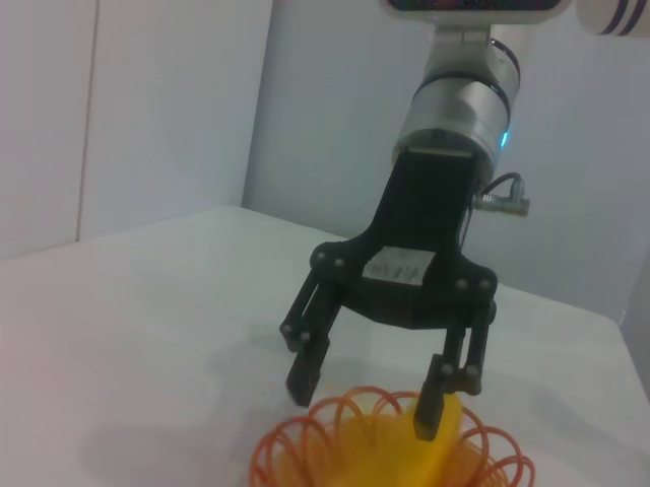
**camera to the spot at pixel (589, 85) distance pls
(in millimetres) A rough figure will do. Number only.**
842

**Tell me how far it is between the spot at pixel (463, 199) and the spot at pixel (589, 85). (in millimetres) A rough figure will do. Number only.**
586

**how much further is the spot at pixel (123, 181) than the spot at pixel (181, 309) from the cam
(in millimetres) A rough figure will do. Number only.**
150

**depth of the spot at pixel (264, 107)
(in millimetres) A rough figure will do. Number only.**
982

